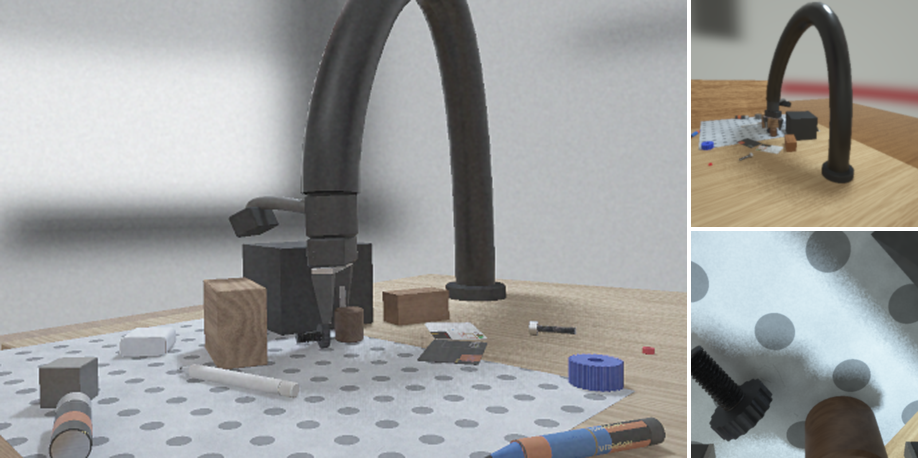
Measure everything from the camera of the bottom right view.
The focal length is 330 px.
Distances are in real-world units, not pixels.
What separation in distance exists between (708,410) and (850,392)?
59 millimetres

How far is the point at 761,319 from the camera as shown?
11.9cm

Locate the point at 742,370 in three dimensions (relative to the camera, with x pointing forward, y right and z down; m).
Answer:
(0.128, -0.024, 0.010)

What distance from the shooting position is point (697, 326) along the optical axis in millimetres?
120

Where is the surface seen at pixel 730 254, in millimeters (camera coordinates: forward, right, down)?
(109, -25, -30)

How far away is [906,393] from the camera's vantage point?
0.133 m

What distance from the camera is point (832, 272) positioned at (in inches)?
4.40

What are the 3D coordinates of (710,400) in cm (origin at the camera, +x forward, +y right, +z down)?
(13.4, -3.8, 2.3)

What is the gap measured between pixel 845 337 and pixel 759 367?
35 millimetres

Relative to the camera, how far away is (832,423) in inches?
4.64

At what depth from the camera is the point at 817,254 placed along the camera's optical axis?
10.9cm

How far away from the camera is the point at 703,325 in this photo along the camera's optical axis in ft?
0.394

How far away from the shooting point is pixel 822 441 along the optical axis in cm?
11.3

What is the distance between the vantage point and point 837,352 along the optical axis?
12.5 centimetres
